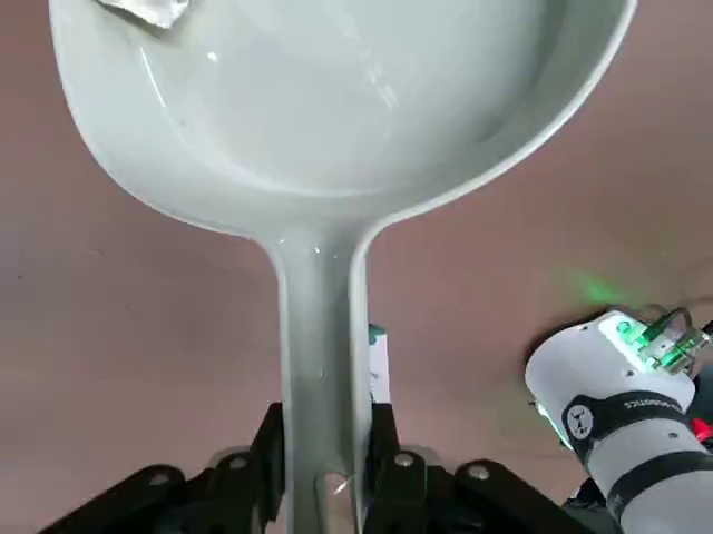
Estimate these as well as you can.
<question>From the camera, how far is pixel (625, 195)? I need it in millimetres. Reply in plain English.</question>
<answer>From where the picture was taken, pixel (625, 195) is about 472 mm away.</answer>
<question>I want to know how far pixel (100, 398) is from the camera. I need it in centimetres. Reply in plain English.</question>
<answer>The estimated depth of pixel (100, 398) from the camera is 58.3 cm.</answer>
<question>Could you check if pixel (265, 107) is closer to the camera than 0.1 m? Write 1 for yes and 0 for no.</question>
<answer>0</answer>
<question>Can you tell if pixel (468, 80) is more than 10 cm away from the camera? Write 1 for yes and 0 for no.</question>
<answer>1</answer>
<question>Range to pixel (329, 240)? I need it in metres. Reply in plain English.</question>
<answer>The distance from the camera to pixel (329, 240) is 0.146 m.</answer>
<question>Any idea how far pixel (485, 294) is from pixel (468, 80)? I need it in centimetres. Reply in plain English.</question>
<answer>A straight line from pixel (485, 294) to pixel (468, 80) would be 38.2 cm long.</answer>
